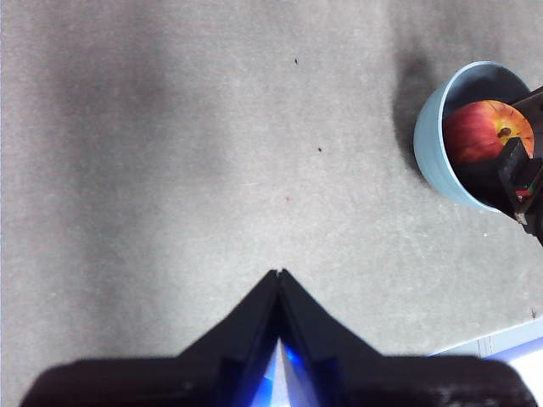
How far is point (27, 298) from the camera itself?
22.5 cm

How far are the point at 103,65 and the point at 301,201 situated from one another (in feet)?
0.54

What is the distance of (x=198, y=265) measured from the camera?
262 millimetres

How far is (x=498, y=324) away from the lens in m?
0.35

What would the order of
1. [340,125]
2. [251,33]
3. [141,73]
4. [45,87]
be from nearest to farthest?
[45,87] → [141,73] → [251,33] → [340,125]

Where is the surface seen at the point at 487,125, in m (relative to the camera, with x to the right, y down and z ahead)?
(0.153, -0.057, 0.284)

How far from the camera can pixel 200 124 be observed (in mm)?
271

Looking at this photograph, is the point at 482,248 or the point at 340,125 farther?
the point at 482,248

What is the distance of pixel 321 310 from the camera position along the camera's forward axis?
0.325 ft

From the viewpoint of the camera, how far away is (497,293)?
35.6cm

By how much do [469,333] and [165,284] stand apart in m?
0.26

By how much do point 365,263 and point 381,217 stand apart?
41 mm

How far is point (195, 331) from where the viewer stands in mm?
257

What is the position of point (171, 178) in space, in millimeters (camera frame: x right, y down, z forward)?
(-72, -17, 261)

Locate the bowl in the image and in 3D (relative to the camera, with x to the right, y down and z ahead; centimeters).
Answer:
(428, 144), at (11.3, -4.5, 28.9)

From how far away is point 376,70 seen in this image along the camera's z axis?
0.33 meters

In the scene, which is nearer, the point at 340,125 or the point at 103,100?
the point at 103,100

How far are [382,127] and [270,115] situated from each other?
0.331 ft
